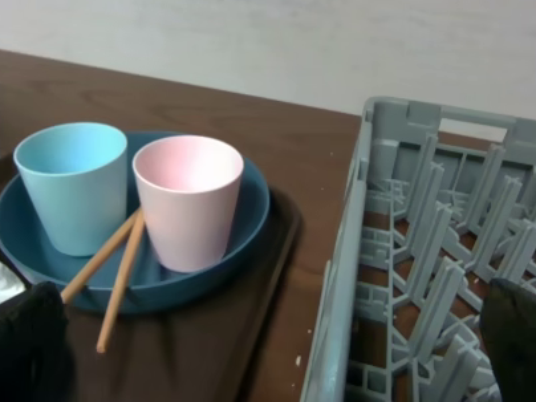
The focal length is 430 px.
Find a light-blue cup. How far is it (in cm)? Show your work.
Position in the image: (70, 158)
Opposite edges: (70, 124), (70, 255)
Apparent size = 255 - 124 = 131 px
Actual size ≈ 9.9 cm
Distance from the camera = focal length × actual size / apparent size = 430 × 9.9 / 131 = 32.5 cm
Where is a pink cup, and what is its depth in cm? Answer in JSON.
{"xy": [189, 165], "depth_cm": 32.7}
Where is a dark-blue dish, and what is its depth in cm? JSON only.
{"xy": [162, 288], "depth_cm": 26.5}
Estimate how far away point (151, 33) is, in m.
0.642
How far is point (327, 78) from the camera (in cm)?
59.3
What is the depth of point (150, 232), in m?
0.300
